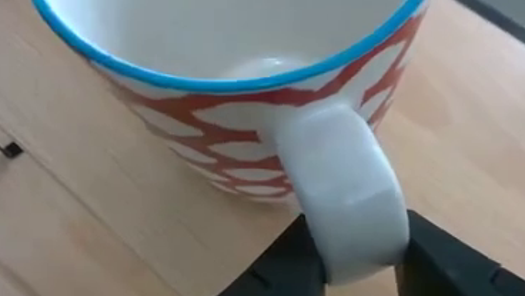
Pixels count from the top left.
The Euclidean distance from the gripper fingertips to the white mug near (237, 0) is 84 millimetres.
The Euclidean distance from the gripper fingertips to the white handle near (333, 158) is 29 millimetres.
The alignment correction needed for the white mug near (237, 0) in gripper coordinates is 39 millimetres to the left and 49 millimetres up.
